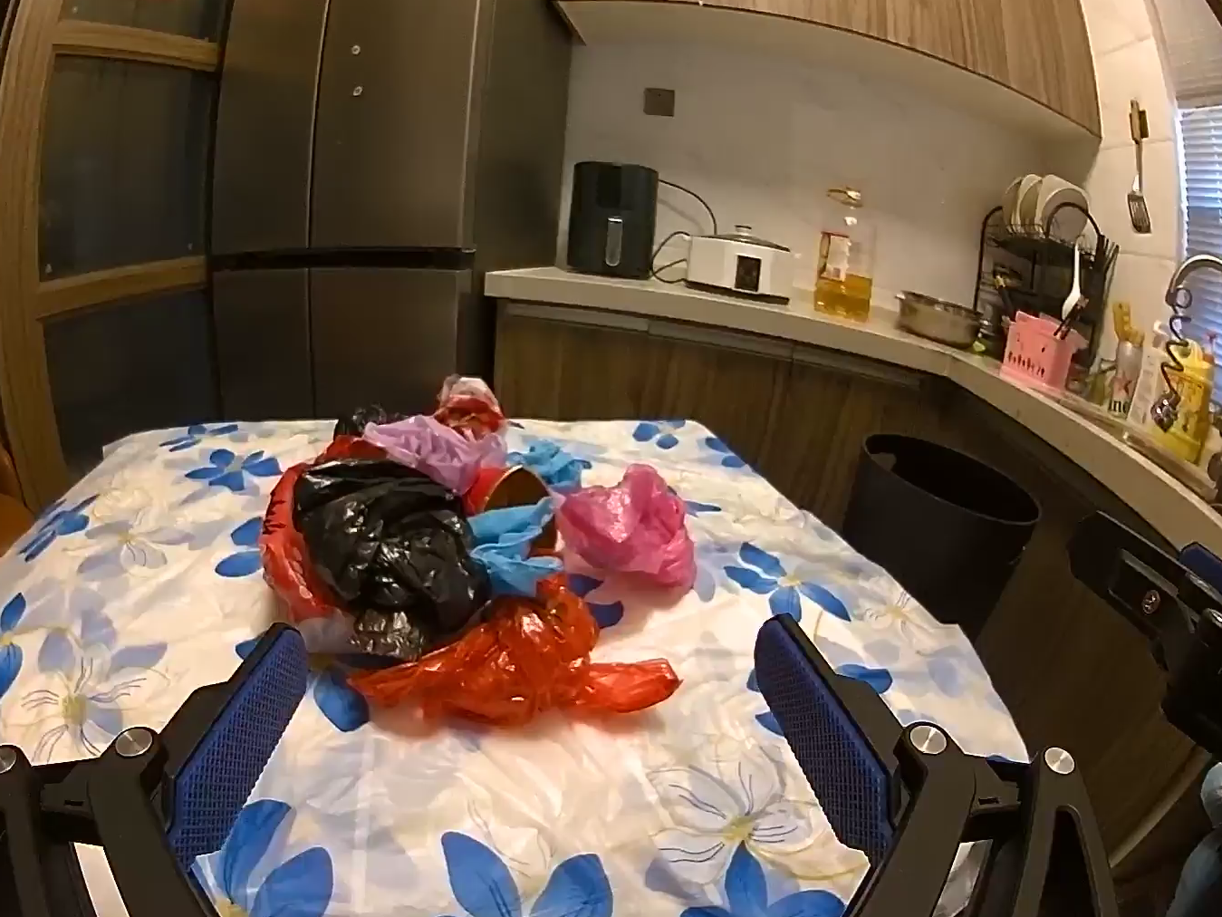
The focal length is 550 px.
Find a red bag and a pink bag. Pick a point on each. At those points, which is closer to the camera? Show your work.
Red bag: at (520, 664), depth ≈ 25.4 cm
Pink bag: at (630, 525), depth ≈ 32.1 cm
Compare the depths: 25.4 < 32.1
Closer to the camera: red bag
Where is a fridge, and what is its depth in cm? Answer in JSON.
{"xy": [394, 62], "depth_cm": 83.6}
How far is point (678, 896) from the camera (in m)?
0.19
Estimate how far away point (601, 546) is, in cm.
32.9
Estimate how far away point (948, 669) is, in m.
0.29
